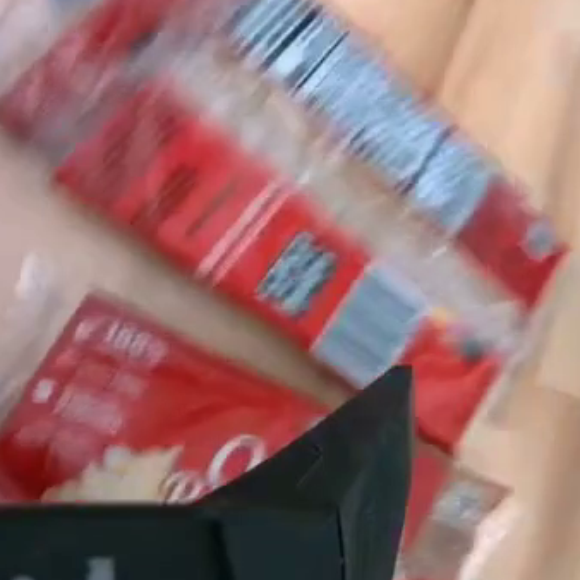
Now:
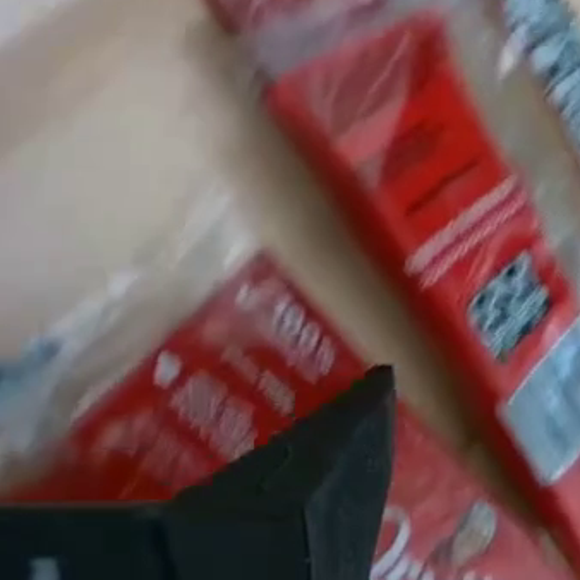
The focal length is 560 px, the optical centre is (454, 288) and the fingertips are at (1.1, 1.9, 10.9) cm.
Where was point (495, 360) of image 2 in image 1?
[296, 316]
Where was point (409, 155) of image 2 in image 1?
[176, 193]
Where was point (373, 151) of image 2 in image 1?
[143, 201]
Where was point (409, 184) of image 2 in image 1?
[183, 214]
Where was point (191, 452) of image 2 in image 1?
[83, 436]
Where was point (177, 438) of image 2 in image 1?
[70, 430]
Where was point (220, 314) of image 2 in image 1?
[68, 346]
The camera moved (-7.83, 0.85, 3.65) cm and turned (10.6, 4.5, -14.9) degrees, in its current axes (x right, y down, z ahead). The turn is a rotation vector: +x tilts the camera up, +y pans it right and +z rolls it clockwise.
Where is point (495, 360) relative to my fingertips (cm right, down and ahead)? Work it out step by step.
In image 1: (296, 316)
Lens distortion: small
Without the rotation = (296, 316) rotated by (-10.6, -4.5, 14.9) degrees = (228, 373)
Disparity in x = 228 − 495 = -267 px
Pixels from centre = 228 − 454 = -226 px
Depth = (focal length × move right − pixels from centre × move ahead) ÷ disparity = (560 × (-7.83) − (-226) × 3.65) ÷ (-267) = (-4384.8 − (-824.9)) ÷ (-267) = -3559.9 ÷ (-267) = 13.3 cm
Right of the camera = (x − centre x) × depth ÷ focal length = (495 − 454) × 13.3 ÷ 560 = 1.0 cm
Down from the camera = (y − centre y) × depth ÷ focal length = (360 − 288) × 13.3 ÷ 560 = 1.7 cm
From the fingertips = (right, down, depth) − fingertips = (1.0, 1.7, 13.3) − (1.1, 1.9, 10.9) = (-0.1, -0.2, 2.4) cm
Between the fingers? no
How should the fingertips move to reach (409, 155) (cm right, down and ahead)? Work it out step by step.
In image 1: (176, 193)
Lens distortion: small
Without the rotation = (176, 193) rotated by (-10.6, -4.5, 14.9) degrees = (149, 220)
Disparity in x = 149 − 409 = -260 px
Pixels from centre = 149 − 454 = -305 px
Depth = (focal length × move right − pixels from centre × move ahead) ÷ disparity = (560 × (-7.83) − (-305) × 3.65) ÷ (-260) = (-4384.8 − (-1113.25)) ÷ (-260) = -3271.55 ÷ (-260) = 12.6 cm
Right of the camera = (x − centre x) × depth ÷ focal length = (409 − 454) × 12.6 ÷ 560 = -1.0 cm
Down from the camera = (y − centre y) × depth ÷ focal length = (155 − 288) × 12.6 ÷ 560 = -3.0 cm
From the fingertips = (right, down, depth) − fingertips = (-1.0, -3.0, 12.6) − (1.1, 1.9, 10.9) = (-2.1, -4.9, 1.7) cm
Between the fingers? no
